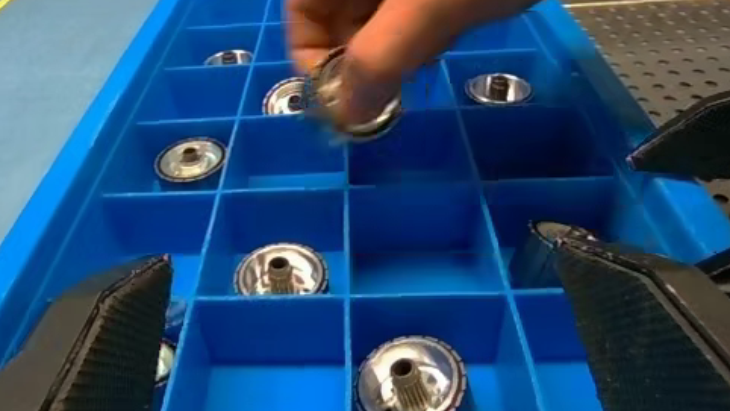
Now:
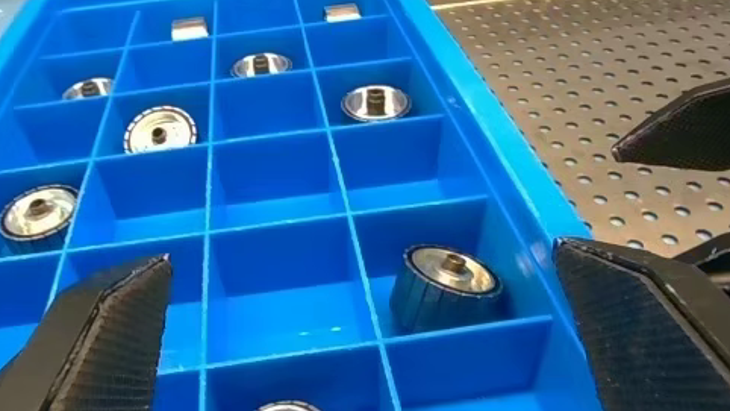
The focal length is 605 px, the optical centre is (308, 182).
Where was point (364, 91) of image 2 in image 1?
[488, 78]
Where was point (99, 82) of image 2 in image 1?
[237, 53]
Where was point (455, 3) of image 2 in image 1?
[576, 3]
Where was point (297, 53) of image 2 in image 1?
hidden
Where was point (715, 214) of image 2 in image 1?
out of view
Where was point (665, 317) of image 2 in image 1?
on the gripper
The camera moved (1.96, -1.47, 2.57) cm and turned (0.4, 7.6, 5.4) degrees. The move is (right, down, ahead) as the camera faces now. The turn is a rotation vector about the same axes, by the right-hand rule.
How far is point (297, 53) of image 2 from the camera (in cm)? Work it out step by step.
Match in image 1: hidden, so can't triangulate
Depth ≈ 37.3 cm
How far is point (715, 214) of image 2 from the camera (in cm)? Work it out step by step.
Match in image 1: out of view, so can't triangulate
Depth ≈ 29.9 cm
